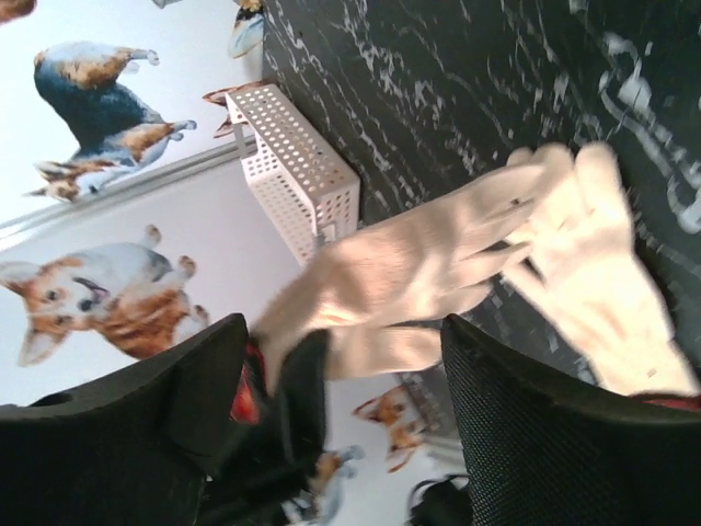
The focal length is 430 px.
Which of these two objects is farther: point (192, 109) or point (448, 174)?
point (192, 109)

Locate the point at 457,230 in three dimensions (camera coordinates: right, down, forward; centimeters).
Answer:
(5.5, -1.9, 22.4)

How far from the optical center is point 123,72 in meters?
0.648

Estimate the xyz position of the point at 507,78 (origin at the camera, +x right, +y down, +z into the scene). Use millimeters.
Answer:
(113, -136, 307)

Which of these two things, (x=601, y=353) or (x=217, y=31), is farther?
(x=217, y=31)

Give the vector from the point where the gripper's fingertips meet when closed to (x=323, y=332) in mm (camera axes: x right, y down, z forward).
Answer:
(-11, 13, 67)

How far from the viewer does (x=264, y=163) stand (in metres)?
0.823

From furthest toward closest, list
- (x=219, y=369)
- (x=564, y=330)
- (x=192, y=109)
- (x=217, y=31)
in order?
(x=192, y=109) → (x=217, y=31) → (x=564, y=330) → (x=219, y=369)

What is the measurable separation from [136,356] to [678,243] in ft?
2.795

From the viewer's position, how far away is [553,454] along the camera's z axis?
2.74 inches

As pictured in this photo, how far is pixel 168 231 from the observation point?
2.965 ft

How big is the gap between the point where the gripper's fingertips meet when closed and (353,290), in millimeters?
66

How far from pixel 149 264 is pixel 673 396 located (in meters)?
0.868

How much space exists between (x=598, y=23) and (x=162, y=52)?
0.627m

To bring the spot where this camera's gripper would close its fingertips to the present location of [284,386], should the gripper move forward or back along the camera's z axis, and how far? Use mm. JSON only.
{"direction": "forward", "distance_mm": 71}

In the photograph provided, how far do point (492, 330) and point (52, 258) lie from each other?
835 mm

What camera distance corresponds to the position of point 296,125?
644 millimetres

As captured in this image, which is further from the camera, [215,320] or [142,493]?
[215,320]

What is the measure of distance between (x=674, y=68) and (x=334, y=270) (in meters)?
0.201

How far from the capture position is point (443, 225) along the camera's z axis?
0.723 feet

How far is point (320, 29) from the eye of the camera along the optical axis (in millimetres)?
508

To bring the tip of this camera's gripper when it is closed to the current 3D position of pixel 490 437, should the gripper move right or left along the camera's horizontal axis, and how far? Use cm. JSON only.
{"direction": "right", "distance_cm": 3.5}

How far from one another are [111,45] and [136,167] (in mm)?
307

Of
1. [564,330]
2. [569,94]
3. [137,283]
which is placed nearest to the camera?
[569,94]

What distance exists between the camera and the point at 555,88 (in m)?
0.278

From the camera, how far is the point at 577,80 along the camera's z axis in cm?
26.3

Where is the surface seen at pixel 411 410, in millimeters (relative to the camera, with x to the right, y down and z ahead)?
(126, 299, 899)
